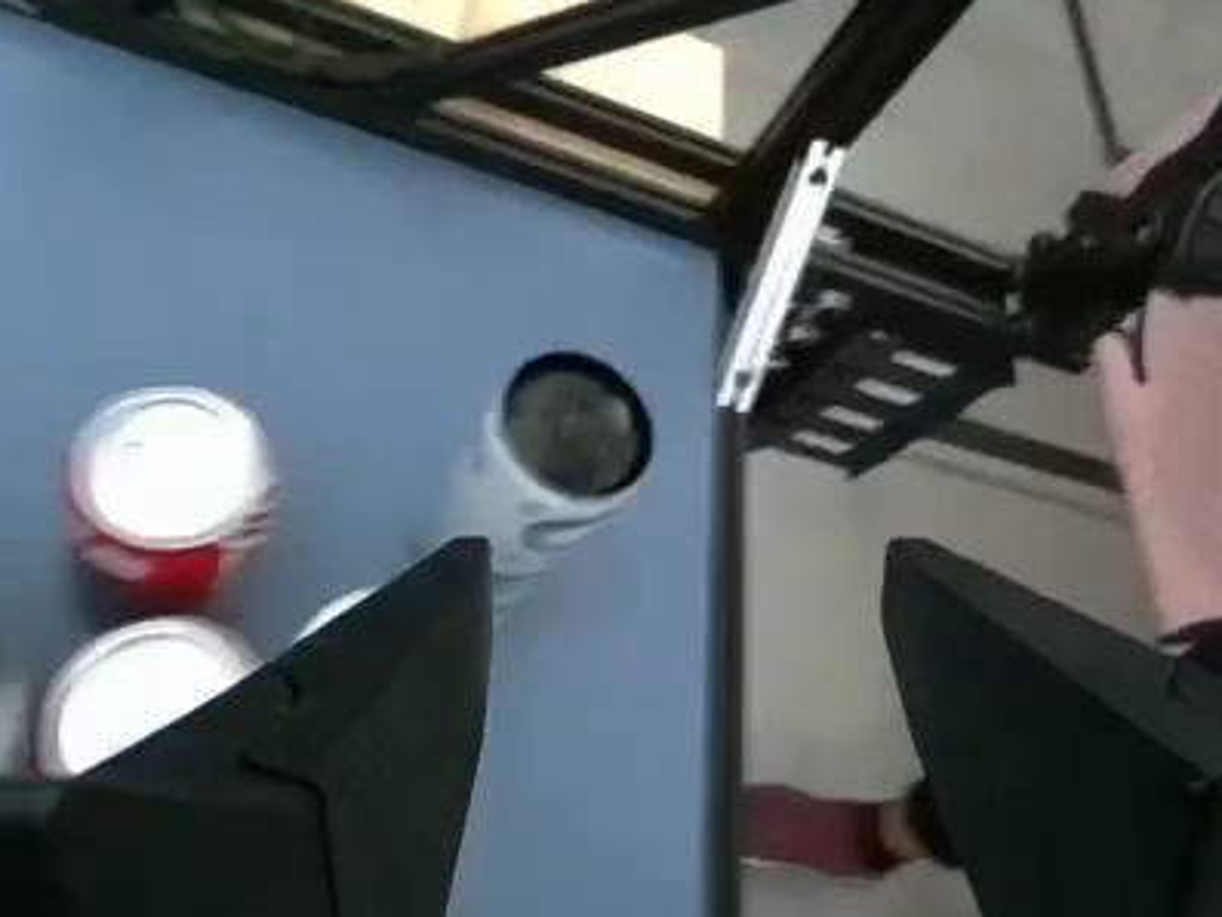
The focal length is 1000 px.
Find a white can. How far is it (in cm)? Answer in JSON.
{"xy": [549, 472], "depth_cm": 32.3}
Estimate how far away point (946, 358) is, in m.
0.682
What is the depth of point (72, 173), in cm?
48.1
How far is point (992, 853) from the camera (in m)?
0.083
